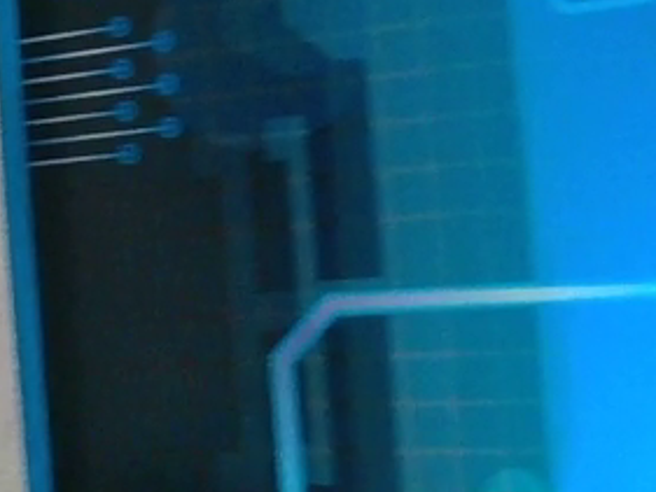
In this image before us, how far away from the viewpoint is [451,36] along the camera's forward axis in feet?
2.368

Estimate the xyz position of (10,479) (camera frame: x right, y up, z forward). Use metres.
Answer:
(-0.250, -0.185, 0.696)

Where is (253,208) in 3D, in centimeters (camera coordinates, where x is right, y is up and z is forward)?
(-6.3, 3.1, 74.9)

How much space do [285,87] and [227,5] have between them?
0.086m

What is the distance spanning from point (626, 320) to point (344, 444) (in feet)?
0.758

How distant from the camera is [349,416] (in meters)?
0.744

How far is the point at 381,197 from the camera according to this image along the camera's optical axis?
0.734 meters

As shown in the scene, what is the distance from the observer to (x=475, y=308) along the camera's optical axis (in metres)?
0.727

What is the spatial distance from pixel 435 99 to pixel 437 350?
195 mm

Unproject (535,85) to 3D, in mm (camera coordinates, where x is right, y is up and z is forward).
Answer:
(153, 122, 714)

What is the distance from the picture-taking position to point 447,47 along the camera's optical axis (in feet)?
2.371

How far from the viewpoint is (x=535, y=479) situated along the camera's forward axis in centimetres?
72.5

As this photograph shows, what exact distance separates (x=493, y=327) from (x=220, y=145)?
0.848ft

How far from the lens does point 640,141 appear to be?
0.705m

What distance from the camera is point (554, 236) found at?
2.349 feet

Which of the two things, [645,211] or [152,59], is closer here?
[645,211]

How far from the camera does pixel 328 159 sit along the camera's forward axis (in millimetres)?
739

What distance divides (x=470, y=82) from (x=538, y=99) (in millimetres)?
51

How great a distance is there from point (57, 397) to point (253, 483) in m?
0.187
